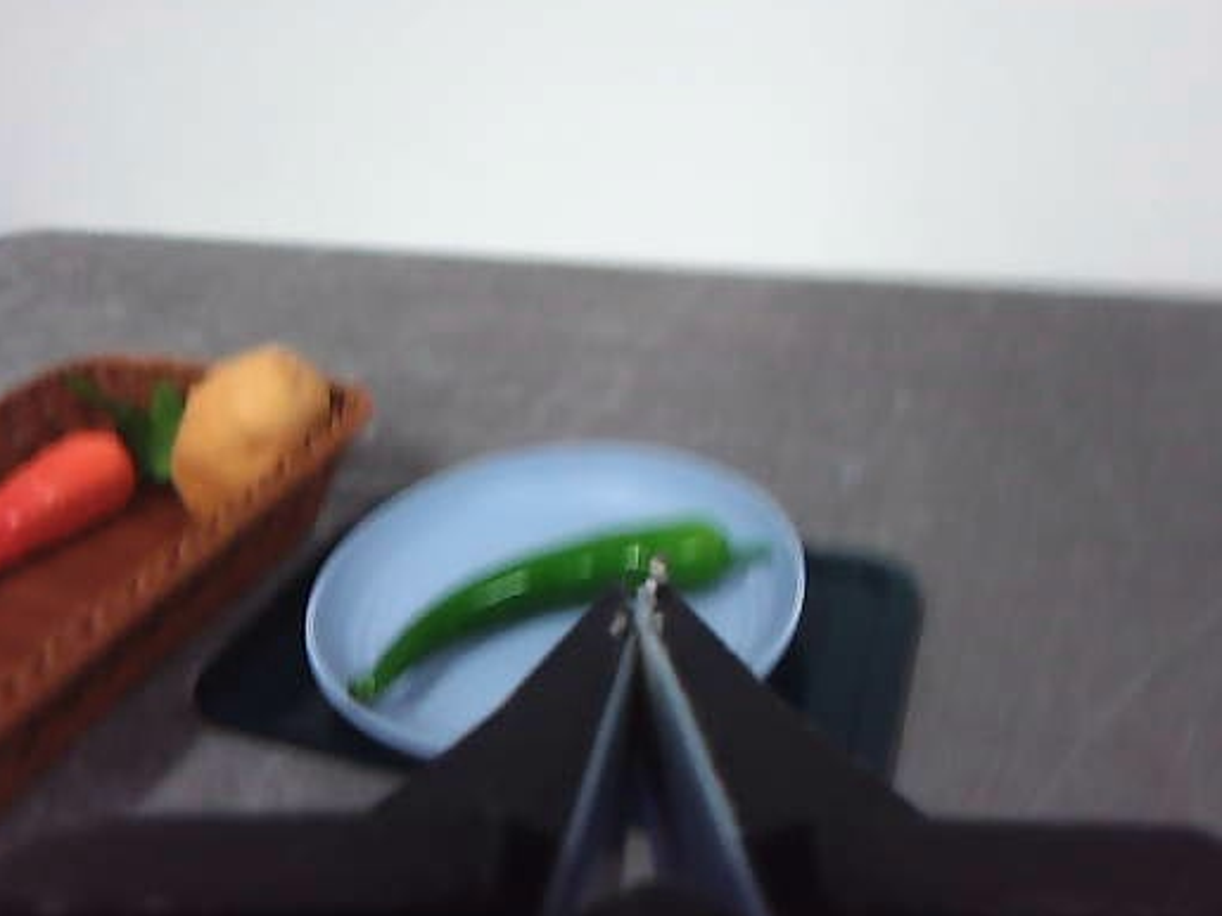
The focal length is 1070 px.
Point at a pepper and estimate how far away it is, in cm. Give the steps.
Position in the image: (563, 575)
Opposite edges: (388, 649), (724, 534)
Span in the image = √((724 - 388)² + (649 - 534)²) = 355 px
Actual span ≈ 14.1 cm
Depth = focal length · actual span / span in the image = 1070 · 14.1 / 355 = 42.5 cm
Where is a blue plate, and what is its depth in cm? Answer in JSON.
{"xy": [494, 509], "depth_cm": 49.8}
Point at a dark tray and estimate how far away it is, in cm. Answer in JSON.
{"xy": [843, 670], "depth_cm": 41.3}
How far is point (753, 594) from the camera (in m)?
0.439
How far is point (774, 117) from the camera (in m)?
0.733
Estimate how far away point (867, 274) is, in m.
0.766
